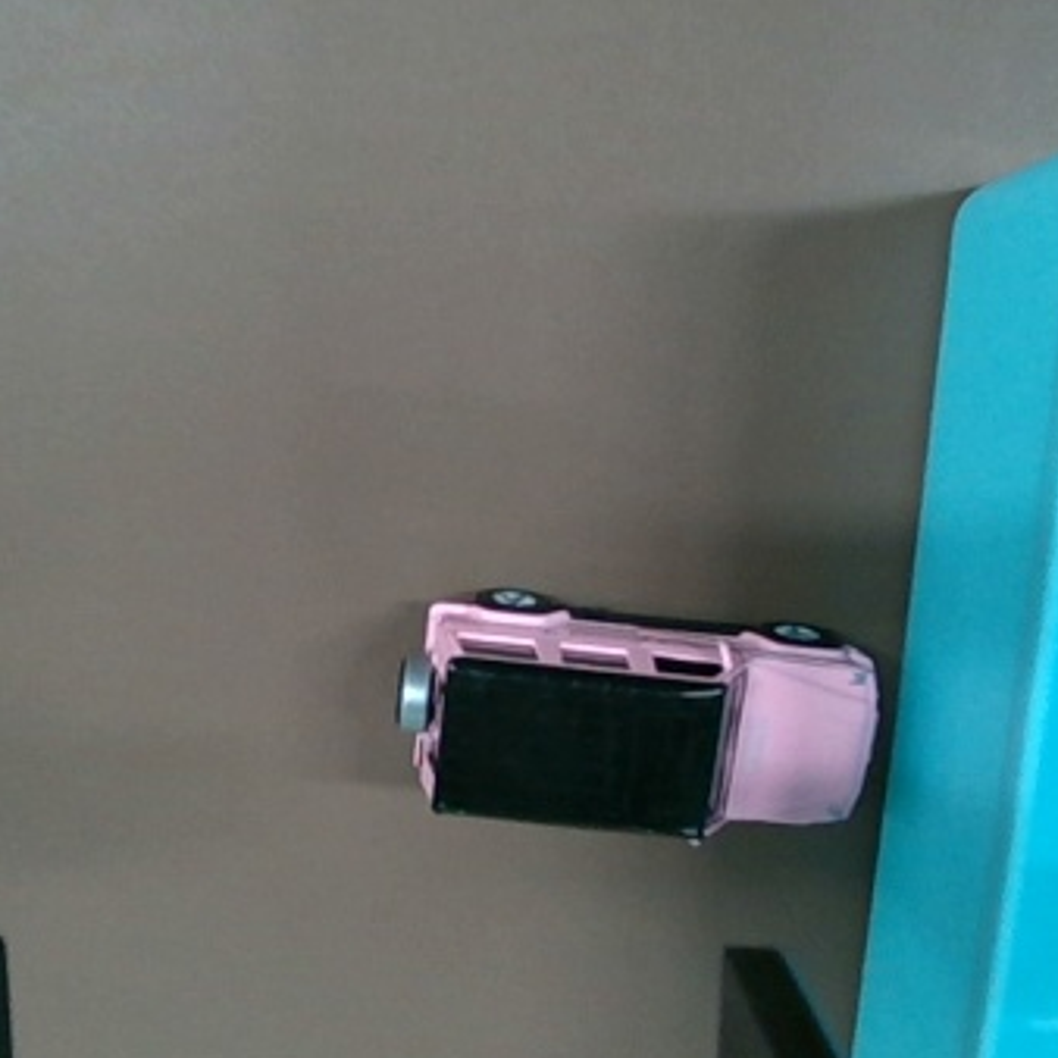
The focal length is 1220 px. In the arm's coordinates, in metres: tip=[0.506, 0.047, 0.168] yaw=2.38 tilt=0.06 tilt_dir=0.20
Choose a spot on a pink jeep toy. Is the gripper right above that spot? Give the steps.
Pink jeep toy: pixel (636, 727)
Spot straight below the gripper: (422, 697)
Error right in the picture ≈ 0.049 m
Error up in the picture ≈ -0.005 m
Picture right, in the arm's axes = (cos(yaw), sin(yaw)) = (cos(2.38), sin(2.38)) = (-0.724, 0.690)
Picture up, in the arm's axes = (-sin(yaw), cos(yaw)) = (-0.690, -0.724)
Move = error right * picture right + error up * picture up = 0.049 * (-0.724, 0.690) + (-0.005) * (-0.690, -0.724) = (-0.032, 0.037) m
Target = tip + move = (0.506, 0.047) + (-0.032, 0.037) = (0.474, 0.084) m
Length of the move = sqrt((-0.032)^2 + 0.037^2) = 0.049 m
Lined up (within 0.02 m)? 0.049 >= 0.02, so no
